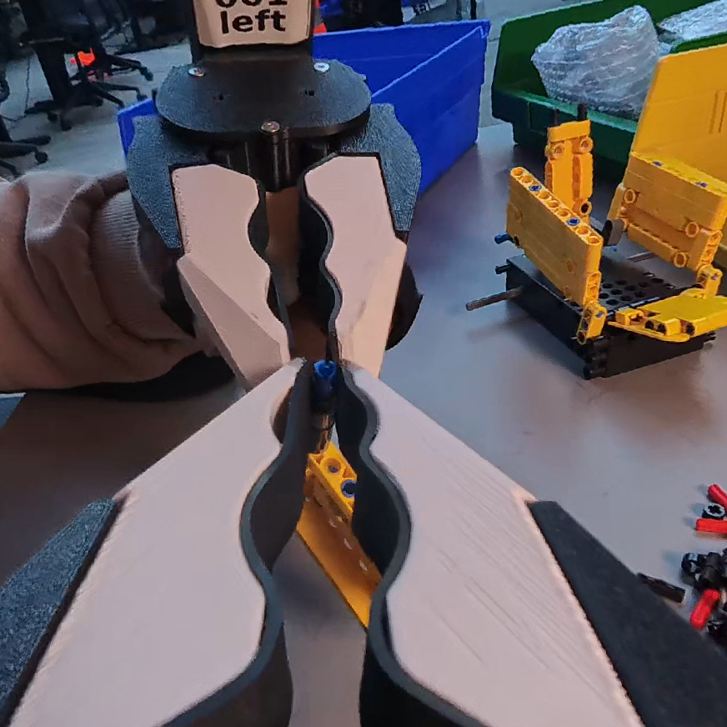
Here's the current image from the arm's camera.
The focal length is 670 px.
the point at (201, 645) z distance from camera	7.0 centimetres.
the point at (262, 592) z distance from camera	7.8 centimetres.
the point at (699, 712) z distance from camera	6.5 centimetres.
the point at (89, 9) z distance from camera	437.5 centimetres.
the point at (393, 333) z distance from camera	23.1 centimetres.
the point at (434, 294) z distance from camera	44.3 centimetres.
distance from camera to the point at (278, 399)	11.8 centimetres.
